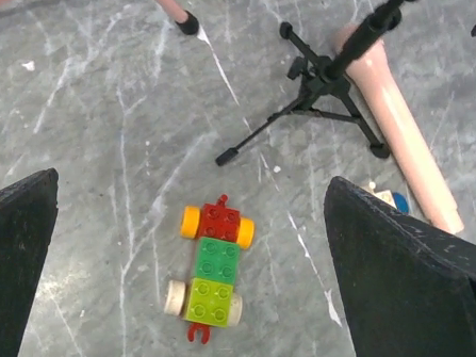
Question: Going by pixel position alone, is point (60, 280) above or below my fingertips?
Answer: below

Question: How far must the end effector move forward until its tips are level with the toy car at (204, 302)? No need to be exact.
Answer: 0.04m

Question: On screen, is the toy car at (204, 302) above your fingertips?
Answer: no

